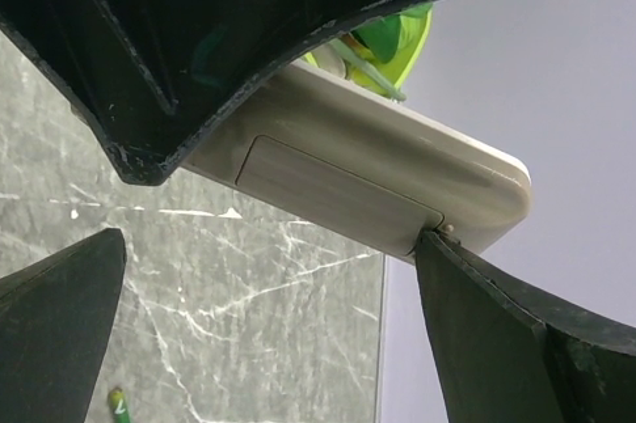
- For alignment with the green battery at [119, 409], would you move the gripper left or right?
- left
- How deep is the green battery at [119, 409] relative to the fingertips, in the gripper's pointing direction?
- approximately 0.040 m
